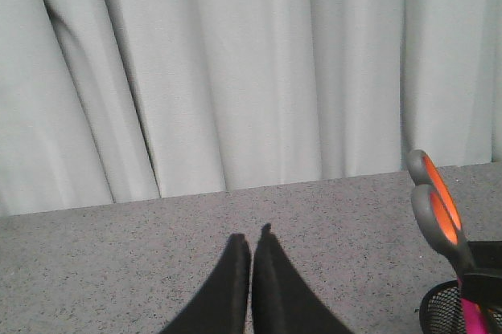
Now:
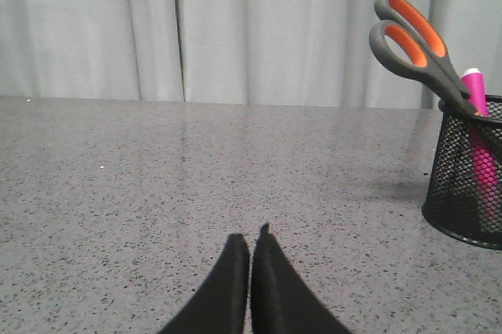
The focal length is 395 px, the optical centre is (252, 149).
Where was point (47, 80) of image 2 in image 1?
[12, 195]
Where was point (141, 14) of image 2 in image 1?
[101, 121]
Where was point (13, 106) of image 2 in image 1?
out of view
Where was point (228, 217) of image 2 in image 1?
out of view
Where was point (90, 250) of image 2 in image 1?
out of view
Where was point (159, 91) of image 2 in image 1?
[132, 191]
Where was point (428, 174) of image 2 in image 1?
[418, 312]
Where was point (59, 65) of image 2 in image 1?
[22, 180]
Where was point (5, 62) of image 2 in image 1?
out of view
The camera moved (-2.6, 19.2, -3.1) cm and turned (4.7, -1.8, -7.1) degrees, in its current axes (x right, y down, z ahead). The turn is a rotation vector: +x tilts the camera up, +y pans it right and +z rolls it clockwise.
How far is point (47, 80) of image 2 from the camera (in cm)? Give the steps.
Same point in image 1: (12, 195)
Lens distortion: small
With the camera's turn undone = (12, 195) rotated by (-4.7, 1.8, 7.1) degrees = (21, 198)
Shift in y = 198 - 80 = 118 px
Pixels from centre = 198 - 149 = 49 px
Depth = (focal length × move down - pixels from centre × move ahead) / shift = (395 × 19.2 - 49 × (-3.1)) / 118 = (7584 - (-151.9)) / 118 = 7735.9 / 118 = 65.6 cm
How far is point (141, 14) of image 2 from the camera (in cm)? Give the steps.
Same point in image 1: (101, 121)
Lens distortion: small
With the camera's turn undone = (101, 121) rotated by (-4.7, 1.8, 7.1) degrees = (118, 136)
Shift in y = 136 - 14 = 122 px
Pixels from centre = 136 - 149 = -13 px
Depth = (focal length × move down - pixels from centre × move ahead) / shift = (395 × 19.2 - (-13) × (-3.1)) / 122 = (7584 - 40.3) / 122 = 7543.7 / 122 = 61.8 cm
